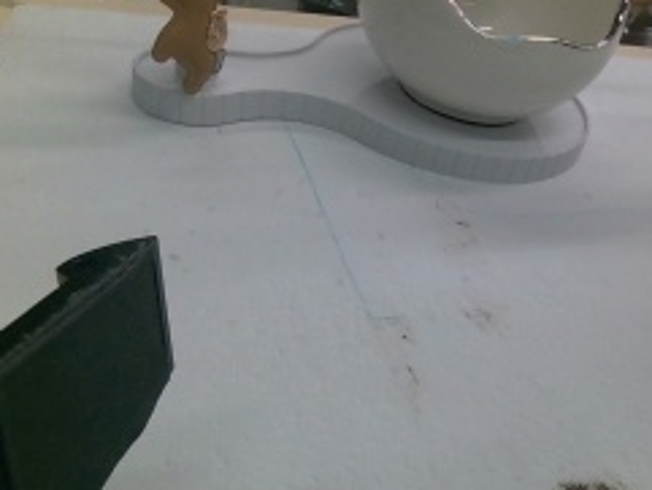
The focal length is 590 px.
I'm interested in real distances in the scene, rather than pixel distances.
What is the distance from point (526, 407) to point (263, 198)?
0.423ft

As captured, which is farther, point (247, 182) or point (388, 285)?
point (247, 182)

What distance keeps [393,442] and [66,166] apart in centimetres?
16.5

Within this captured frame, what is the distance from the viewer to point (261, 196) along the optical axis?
24.4 cm

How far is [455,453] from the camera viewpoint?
167 mm

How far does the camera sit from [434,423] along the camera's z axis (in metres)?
0.173

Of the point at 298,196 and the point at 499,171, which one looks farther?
the point at 499,171

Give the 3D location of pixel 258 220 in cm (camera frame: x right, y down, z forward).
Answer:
(-2.6, -1.0, 23.3)

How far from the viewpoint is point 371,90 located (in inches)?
12.01

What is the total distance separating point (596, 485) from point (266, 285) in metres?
0.121

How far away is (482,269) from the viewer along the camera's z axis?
23.1cm

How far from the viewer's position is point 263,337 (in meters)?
0.189

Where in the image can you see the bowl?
(493, 20)

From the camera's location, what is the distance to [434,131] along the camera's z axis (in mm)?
285

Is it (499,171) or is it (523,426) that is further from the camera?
(499,171)

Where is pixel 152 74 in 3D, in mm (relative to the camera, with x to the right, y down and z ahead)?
(-80, -80, 281)

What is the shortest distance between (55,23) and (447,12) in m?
0.223

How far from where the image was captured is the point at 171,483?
0.493 ft
